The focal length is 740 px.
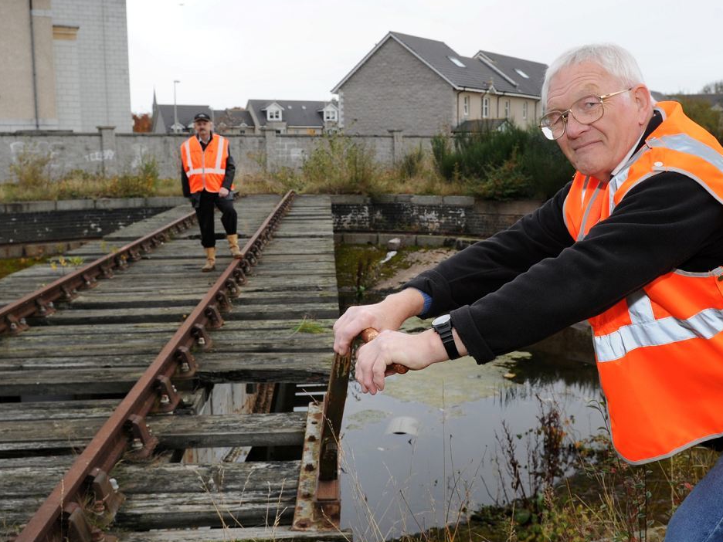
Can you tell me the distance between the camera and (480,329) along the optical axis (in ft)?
5.28

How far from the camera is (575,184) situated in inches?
86.3

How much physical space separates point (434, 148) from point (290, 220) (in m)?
5.11

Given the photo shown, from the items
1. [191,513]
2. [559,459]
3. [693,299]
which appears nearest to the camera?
[693,299]

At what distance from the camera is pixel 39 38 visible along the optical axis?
2905 centimetres

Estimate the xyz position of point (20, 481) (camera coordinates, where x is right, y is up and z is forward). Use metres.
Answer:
(-1.64, -1.01, 3.46)

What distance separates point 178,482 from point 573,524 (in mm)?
1925

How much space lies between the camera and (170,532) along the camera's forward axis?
310 centimetres

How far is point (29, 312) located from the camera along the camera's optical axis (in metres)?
6.59

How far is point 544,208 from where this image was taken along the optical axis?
7.66 feet

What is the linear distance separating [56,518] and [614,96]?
8.12 ft

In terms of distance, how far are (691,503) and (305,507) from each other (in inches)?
72.1

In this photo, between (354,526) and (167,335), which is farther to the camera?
(167,335)

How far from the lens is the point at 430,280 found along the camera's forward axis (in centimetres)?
214

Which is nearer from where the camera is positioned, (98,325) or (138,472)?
(138,472)

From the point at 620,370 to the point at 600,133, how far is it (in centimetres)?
61

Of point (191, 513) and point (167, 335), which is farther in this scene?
point (167, 335)

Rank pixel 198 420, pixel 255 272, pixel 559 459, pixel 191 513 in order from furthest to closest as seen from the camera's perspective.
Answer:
pixel 255 272 > pixel 559 459 > pixel 198 420 > pixel 191 513

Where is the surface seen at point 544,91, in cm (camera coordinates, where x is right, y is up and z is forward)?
(51, 50, 209)

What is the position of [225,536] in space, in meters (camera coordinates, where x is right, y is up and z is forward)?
(-0.55, -1.07, 2.94)

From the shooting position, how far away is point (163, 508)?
3.25 metres

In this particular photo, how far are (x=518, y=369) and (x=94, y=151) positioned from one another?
14.8 m

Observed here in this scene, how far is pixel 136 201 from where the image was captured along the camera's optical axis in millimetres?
15482
